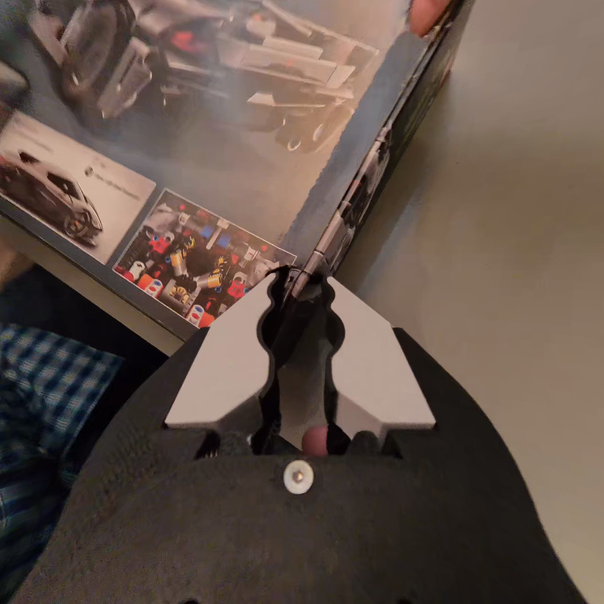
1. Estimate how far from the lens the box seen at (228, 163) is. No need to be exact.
approx. 0.15 meters
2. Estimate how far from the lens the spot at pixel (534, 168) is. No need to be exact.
approx. 0.17 meters
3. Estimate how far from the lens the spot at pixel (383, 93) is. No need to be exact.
approx. 0.13 meters
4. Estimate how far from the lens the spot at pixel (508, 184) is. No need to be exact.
approx. 0.17 meters
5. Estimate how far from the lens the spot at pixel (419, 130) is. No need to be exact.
approx. 0.19 meters
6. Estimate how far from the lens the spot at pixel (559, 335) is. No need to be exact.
approx. 0.16 meters
